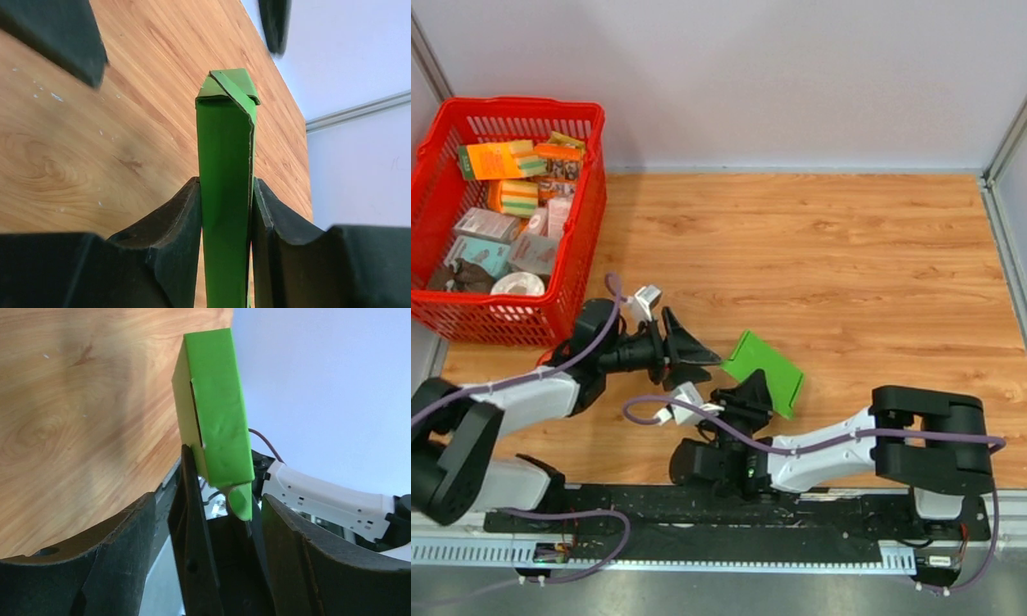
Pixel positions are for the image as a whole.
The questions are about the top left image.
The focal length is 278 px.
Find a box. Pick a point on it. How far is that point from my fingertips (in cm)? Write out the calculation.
Where the fingertips would meet: pixel (214, 187), depth ≈ 14.9 cm
Box: pixel (224, 135), depth ≈ 11.0 cm
Forward = object depth − fingertip depth = 11.0 − 14.9 = -3.9 cm
Right of the fingertips ≈ 0.6 cm
Down from the fingertips ≈ -2.5 cm
Straight-line distance = √(forward² + right² + down²) = √((-3.9)² + 0.6² + (-2.5)²) = 4.7 cm
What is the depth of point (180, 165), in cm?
28.3
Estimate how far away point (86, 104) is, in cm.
20.5
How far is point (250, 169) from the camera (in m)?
0.111
